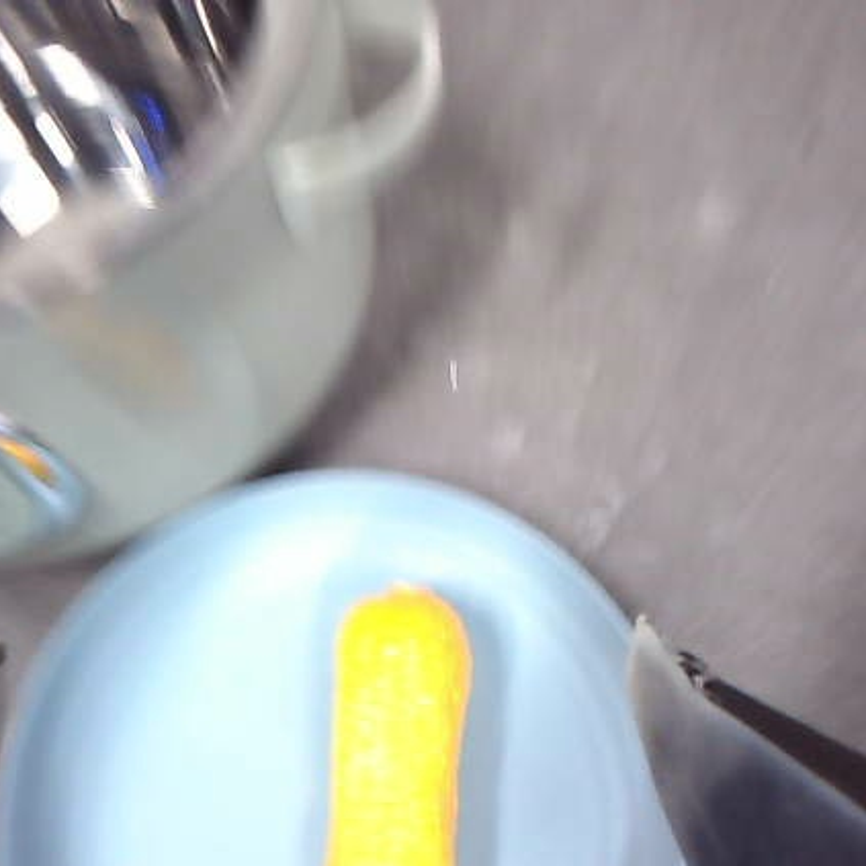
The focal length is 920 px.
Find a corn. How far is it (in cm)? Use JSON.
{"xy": [404, 654], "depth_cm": 26.1}
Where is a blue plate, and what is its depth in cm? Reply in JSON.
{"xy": [158, 817], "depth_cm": 28.6}
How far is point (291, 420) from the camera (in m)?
0.313
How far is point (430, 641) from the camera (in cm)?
26.3
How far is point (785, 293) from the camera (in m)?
0.344
